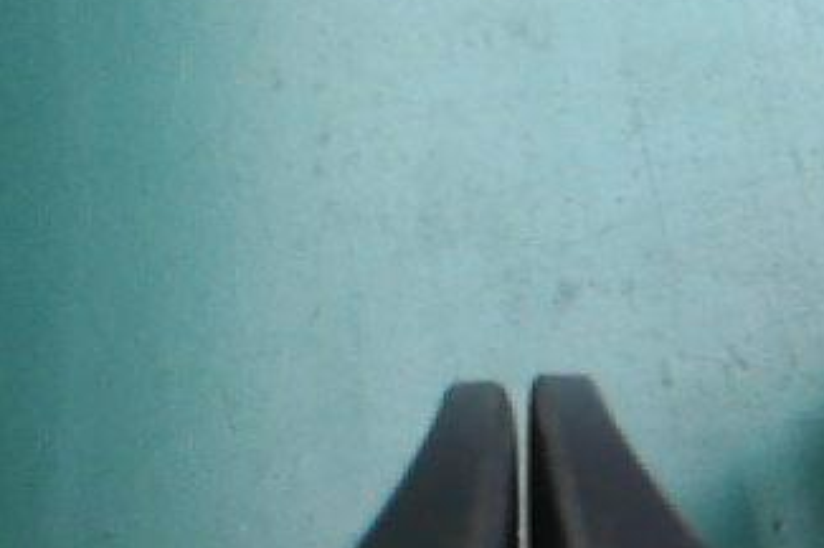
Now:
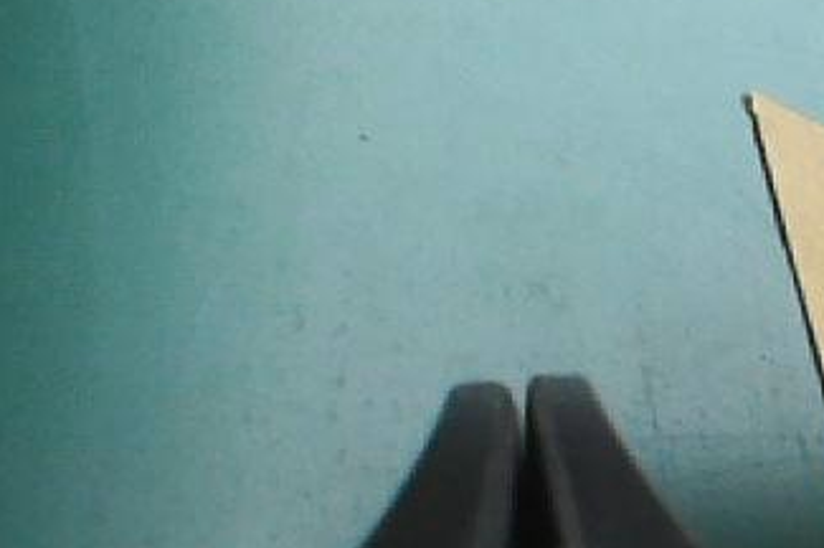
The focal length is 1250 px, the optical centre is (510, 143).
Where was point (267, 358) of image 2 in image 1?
[248, 120]
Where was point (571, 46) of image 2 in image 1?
out of view
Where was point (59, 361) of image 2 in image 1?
[39, 139]
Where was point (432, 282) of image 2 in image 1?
[409, 33]
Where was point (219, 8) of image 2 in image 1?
out of view
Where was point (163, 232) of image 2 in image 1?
[129, 6]
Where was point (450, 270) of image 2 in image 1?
[426, 19]
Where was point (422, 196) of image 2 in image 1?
out of view
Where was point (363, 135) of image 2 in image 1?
out of view
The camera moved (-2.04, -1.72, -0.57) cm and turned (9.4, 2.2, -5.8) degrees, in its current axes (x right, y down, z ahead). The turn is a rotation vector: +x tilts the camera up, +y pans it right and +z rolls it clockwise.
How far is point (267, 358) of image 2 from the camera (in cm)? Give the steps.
Match in image 1: (248, 120)
Lens distortion: small
Corrected for the turn = (248, 120) rotated by (-9.4, -2.2, 5.8) degrees = (188, 297)
Shift in x = 188 - 267 = -79 px
Pixels from centre = 188 - 510 = -322 px
Depth = (focal length * move right - pixels from centre * move ahead) / shift = (1250 * (-2.04) - (-322) * (-0.57)) / (-79) = (-2550 - 183.54) / (-79) = -2733.54 / (-79) = 34.6 cm
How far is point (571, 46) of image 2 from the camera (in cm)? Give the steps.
Match in image 1: out of view, so can't triangulate
Estimated depth ≈ 45.9 cm
